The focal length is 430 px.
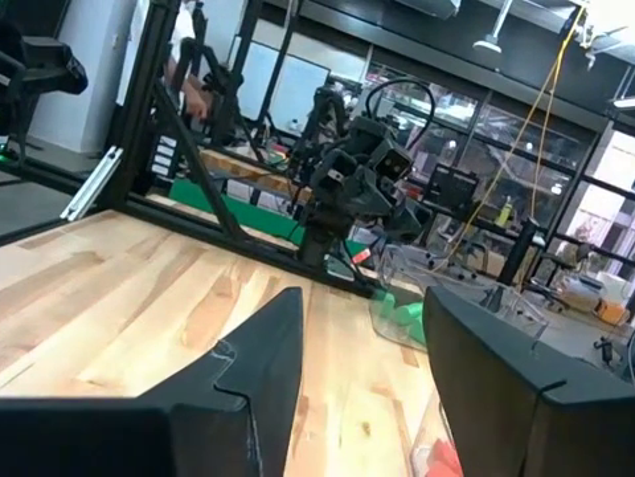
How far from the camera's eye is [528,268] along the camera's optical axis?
501.1cm

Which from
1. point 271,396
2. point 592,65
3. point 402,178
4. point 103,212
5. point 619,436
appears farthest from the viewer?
point 592,65

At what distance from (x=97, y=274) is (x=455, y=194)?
13.392 ft

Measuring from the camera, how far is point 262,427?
0.06 meters

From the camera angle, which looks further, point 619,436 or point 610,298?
point 610,298

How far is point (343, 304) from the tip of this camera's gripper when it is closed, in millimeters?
618

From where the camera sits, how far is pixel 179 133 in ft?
2.34

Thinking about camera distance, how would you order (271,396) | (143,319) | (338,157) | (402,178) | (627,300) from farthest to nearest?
(627,300) → (402,178) → (338,157) → (143,319) → (271,396)

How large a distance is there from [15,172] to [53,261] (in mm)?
338

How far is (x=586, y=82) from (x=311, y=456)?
206.41 inches

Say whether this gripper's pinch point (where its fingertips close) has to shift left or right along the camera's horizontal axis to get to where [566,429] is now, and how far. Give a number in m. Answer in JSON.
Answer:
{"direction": "right", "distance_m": 0.018}

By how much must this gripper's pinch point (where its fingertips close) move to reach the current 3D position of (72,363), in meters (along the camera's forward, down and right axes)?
(0.260, 0.088, -0.221)

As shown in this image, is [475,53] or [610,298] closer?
[475,53]

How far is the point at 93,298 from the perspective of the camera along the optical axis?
473 mm

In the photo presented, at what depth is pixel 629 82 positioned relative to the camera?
431.4cm

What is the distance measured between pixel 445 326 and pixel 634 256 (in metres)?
5.88

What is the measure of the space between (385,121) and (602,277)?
531.4cm

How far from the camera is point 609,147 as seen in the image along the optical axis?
4594mm

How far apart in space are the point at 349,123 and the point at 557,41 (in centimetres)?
482.5

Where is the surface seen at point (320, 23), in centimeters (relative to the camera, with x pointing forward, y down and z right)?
(461.0, -232.3, 4.0)

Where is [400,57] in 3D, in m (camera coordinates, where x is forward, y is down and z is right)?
(4.595, -1.955, 0.898)

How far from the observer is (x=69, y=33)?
12.917ft

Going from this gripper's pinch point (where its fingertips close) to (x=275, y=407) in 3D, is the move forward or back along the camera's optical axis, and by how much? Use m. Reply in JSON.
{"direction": "back", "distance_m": 0.038}

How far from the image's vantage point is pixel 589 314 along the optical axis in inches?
195.80

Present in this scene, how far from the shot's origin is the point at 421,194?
432.1 cm

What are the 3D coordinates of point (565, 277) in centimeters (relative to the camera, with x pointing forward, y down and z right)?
(495.1, 46.0, 293.1)
